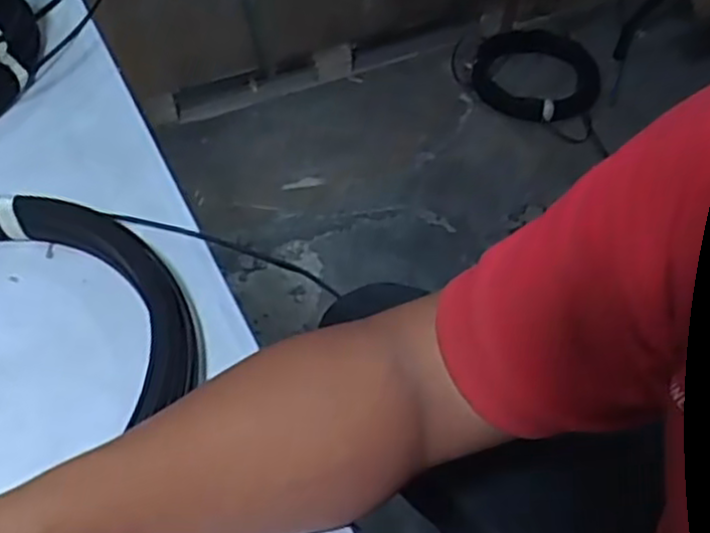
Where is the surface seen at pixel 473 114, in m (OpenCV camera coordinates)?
(0.267, -0.344, 1.678)

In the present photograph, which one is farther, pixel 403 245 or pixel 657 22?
pixel 657 22

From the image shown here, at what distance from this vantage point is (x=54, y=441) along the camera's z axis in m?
0.44

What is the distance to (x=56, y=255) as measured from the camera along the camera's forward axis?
52.5cm

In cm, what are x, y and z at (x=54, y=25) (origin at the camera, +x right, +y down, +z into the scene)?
(-27.0, -21.6, 66.7)

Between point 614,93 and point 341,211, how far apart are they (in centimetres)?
70.9

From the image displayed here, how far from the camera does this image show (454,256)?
1.43 metres

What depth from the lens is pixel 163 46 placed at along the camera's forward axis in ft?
5.16

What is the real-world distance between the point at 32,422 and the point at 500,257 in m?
0.29

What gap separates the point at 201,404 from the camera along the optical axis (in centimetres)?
35.4

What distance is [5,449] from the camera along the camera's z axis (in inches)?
17.30

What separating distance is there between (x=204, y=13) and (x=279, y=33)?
0.18m

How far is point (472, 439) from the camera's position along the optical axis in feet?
1.33

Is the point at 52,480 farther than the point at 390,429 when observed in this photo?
No

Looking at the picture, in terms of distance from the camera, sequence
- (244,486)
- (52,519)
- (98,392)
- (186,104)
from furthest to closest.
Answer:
(186,104) → (98,392) → (244,486) → (52,519)

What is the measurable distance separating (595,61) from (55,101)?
1442mm

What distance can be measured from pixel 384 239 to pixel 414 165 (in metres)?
0.22

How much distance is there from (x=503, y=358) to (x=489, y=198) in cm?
118.6

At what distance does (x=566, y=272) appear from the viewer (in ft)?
1.13

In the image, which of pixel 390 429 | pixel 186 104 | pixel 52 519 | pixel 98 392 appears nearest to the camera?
pixel 52 519

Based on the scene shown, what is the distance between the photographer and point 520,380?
0.36 meters

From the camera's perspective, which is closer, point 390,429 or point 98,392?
point 390,429

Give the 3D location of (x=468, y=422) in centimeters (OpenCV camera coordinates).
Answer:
(6.1, 8.4, 40.0)
